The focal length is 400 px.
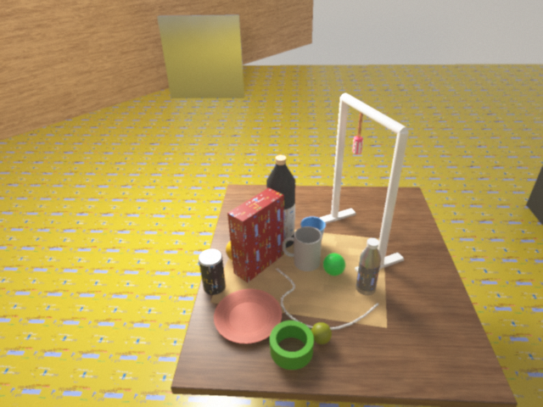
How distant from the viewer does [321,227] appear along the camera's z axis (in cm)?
128.7

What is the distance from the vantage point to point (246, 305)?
1.106 m

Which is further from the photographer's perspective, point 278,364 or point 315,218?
point 315,218

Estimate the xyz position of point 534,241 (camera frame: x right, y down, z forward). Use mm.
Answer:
(1490, 214, 2262)

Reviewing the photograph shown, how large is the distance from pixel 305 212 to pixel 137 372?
0.965 m

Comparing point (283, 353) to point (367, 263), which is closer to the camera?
point (283, 353)

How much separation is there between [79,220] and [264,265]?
5.788 feet

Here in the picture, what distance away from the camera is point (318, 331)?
38.52 inches

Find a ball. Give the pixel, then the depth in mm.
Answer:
(321, 333), 975 mm

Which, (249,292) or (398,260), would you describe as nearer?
(249,292)

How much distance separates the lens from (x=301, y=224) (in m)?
1.272

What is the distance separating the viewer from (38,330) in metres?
1.833

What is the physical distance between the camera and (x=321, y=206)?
4.900 ft

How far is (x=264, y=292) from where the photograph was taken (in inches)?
44.41

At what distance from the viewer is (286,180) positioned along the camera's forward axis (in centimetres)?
117.1

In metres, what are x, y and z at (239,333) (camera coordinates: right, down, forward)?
(-0.082, 0.334, 1.026)

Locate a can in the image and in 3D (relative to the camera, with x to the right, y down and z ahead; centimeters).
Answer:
[212, 271], at (-16.0, 18.6, 108.8)

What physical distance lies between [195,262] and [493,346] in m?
1.471

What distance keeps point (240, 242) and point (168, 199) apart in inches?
67.05
